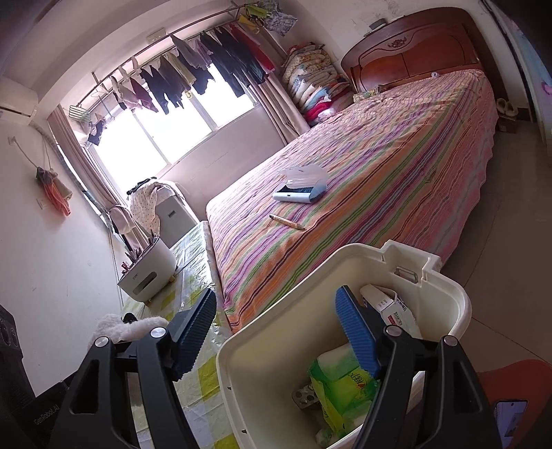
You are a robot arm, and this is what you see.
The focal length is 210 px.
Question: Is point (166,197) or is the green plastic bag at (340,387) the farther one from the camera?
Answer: Point (166,197).

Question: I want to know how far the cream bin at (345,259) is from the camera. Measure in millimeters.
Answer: Around 241 mm.

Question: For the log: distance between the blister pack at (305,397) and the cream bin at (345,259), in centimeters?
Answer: Around 21.8 cm.

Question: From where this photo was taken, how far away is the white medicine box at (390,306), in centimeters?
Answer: Around 18.0 cm.

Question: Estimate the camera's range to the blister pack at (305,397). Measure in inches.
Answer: Around 9.7 in.

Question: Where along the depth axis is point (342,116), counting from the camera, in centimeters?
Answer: Around 132.2 cm.

